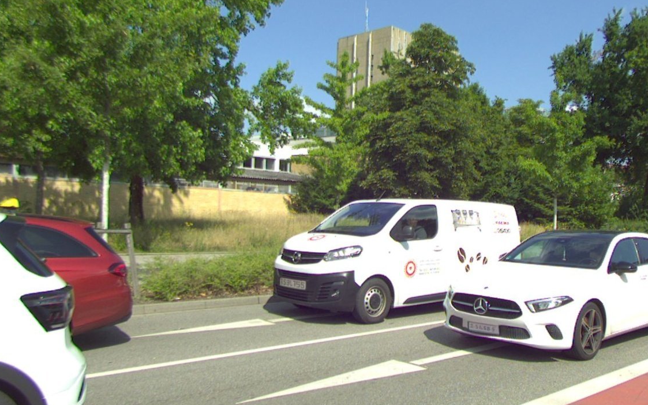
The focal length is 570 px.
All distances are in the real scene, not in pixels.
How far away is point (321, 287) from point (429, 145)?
76.2ft

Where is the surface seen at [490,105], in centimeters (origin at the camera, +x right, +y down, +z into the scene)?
(1170, -651, 3967)

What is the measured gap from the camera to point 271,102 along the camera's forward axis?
22.4 meters

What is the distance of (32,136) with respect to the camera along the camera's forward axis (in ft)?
48.6

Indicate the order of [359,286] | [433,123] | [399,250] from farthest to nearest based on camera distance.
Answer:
[433,123]
[399,250]
[359,286]

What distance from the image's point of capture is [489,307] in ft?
20.8

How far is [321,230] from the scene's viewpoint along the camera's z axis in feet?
30.9

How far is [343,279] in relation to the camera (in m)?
8.00

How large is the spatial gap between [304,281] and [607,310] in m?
3.95

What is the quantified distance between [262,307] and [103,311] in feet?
11.6

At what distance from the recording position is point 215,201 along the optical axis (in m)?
33.3

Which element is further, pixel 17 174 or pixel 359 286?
pixel 17 174

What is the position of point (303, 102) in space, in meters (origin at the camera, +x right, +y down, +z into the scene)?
(-0.73, -3.64, 21.89)

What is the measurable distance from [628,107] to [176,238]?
1512 inches

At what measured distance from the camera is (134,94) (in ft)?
32.4

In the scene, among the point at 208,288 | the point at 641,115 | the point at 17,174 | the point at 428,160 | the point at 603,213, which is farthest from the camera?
the point at 641,115

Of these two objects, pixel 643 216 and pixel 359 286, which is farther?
pixel 643 216

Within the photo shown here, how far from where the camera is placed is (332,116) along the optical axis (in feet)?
80.4

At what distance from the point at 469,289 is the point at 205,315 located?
4180 mm

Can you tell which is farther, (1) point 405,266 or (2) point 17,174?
(2) point 17,174

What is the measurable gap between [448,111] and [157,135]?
17677mm

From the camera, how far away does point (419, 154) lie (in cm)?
2906

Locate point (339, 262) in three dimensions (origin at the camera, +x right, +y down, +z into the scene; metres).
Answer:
(0.22, 0.82, 8.09)
